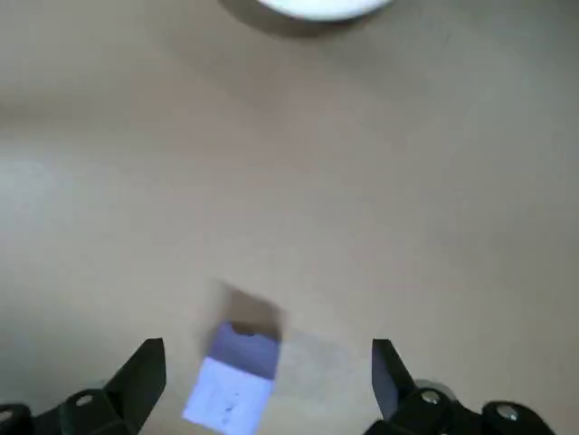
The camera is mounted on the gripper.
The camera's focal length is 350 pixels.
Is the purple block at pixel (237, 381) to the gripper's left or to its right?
Left.
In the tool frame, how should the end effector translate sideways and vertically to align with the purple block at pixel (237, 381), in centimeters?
3.6 centimeters left, then 9.3 centimeters down.
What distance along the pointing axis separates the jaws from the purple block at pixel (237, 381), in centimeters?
12.0 centimeters.
